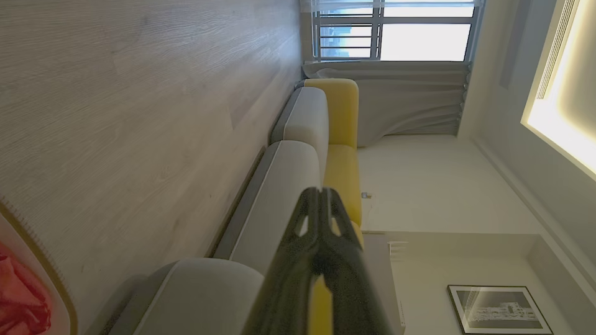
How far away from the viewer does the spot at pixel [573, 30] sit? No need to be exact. 259 centimeters from the camera.
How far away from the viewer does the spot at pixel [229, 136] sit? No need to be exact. 138 centimeters from the camera.
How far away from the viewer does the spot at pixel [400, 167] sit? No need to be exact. 334 centimeters from the camera.
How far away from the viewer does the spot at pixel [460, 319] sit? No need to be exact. 209 centimeters from the camera.
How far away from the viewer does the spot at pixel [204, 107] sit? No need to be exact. 114 centimeters from the camera.
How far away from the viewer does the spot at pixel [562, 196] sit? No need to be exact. 254 centimeters from the camera.
